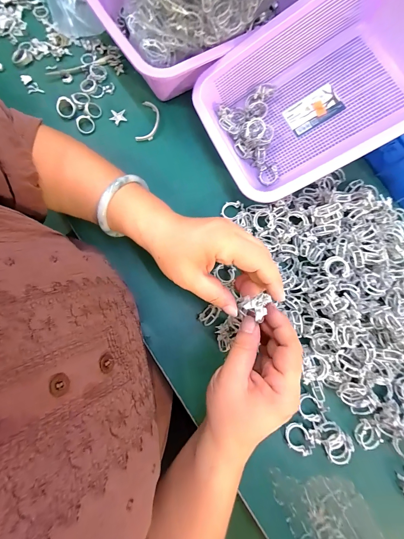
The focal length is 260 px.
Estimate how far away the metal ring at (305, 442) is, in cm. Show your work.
Endpoints: (301, 423), (301, 455)
True span: about 3.5 cm
Apparent span = 455 - 423 = 32 px
Depth = focal length * true span / apparent span = 260 * 3.5 / 32 = 28.4 cm
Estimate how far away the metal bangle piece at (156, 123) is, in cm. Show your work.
Endpoints: (151, 102), (142, 142)
True span: about 6.0 cm
Apparent span = sqrt((151 - 142)^2 + (142 - 102)^2) = 41 px
Depth = focal length * true span / apparent span = 260 * 6.0 / 41 = 38.0 cm
